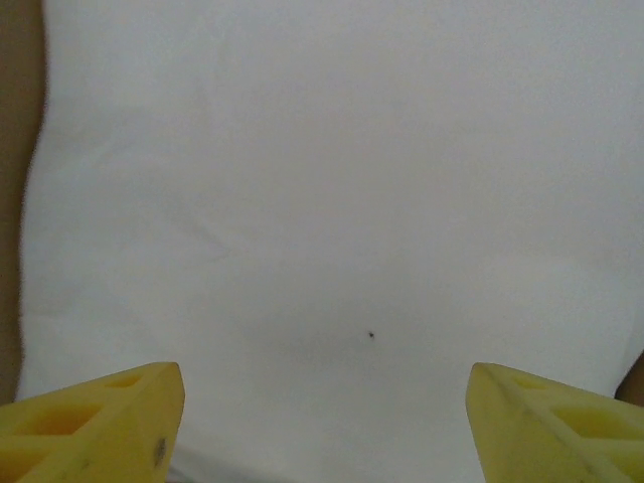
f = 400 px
Q: Tell me how far into the scene the white sheet seen at [322, 201] sits, measured from the camera.
A: 5.0 inches
Q: Say the depth of point [441, 425].
A: 5.3 inches
Q: Where along the depth axis is point [128, 21], counting from the camera?
A: 4.9 inches
Q: Which lies at the greater depth: point [48, 406] or point [277, 186]?
A: point [277, 186]
Q: what is distance of point [534, 41] to the camera
A: 4.3 inches
Q: At what distance from the camera does point [538, 398] appear?
A: 2.8 inches
